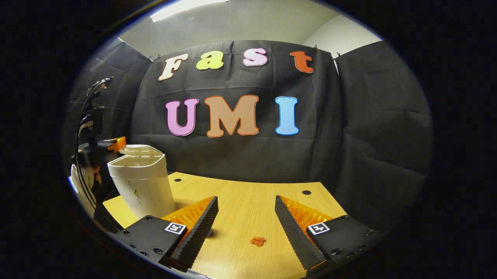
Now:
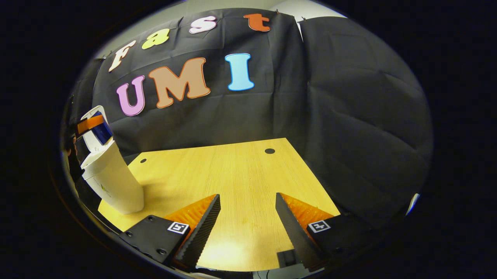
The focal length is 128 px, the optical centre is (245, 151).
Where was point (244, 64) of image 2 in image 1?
[292, 109]
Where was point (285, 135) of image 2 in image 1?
[320, 180]
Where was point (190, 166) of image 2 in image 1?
[230, 198]
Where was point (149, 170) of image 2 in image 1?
[184, 190]
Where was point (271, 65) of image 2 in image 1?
[315, 111]
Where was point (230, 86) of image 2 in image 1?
[277, 130]
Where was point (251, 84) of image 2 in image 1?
[296, 130]
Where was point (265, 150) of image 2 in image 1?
[302, 191]
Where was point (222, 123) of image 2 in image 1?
[265, 162]
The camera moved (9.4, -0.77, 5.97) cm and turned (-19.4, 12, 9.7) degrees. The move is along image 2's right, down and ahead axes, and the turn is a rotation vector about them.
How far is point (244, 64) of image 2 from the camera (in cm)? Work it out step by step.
Match in image 1: (292, 109)
Lens distortion: too large to triangulate
Estimated depth ≈ 65.0 cm
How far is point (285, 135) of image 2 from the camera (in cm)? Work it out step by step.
Match in image 1: (320, 180)
Lens distortion: too large to triangulate
Estimated depth ≈ 95.1 cm
